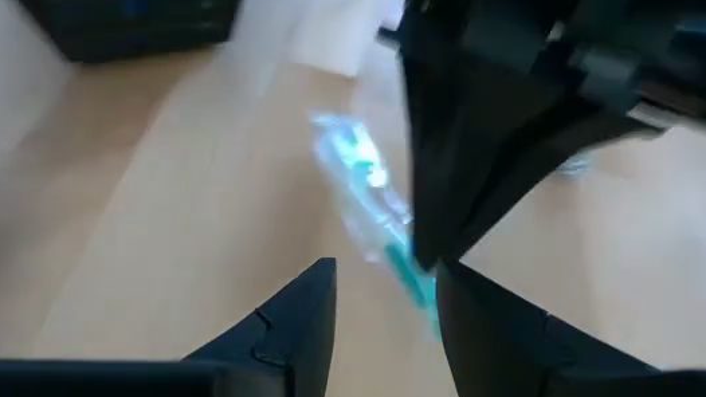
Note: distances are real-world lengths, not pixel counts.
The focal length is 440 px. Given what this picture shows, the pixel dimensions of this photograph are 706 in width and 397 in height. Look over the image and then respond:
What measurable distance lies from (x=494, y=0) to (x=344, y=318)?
12.6 centimetres

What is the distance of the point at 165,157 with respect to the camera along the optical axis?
7.72 inches

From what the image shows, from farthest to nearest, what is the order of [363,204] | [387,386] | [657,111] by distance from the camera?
[363,204] → [387,386] → [657,111]

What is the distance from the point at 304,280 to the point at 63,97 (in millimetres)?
180

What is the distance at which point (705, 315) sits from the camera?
0.707 feet

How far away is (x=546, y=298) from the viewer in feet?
0.662

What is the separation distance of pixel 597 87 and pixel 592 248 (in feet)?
0.450

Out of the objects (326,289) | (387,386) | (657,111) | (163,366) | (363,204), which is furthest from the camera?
(363,204)

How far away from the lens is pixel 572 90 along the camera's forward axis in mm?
113

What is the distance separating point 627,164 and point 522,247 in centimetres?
10.2

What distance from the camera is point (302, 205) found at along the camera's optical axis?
19.9 cm

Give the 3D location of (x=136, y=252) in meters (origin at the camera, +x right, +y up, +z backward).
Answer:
(-0.087, -0.022, -0.172)

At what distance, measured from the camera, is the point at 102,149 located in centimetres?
19.1

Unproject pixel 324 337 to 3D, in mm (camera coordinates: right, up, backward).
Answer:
(-6, -26, -83)

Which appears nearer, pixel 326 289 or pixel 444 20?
pixel 326 289

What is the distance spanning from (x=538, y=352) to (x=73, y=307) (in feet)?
0.531

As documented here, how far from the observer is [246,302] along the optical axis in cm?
17.2

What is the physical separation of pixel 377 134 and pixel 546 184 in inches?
3.77

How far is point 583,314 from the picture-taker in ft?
0.660

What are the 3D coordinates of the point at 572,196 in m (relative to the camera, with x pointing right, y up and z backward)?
(0.119, 0.001, -0.237)

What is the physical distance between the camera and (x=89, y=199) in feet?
0.586

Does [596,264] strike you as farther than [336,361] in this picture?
Yes
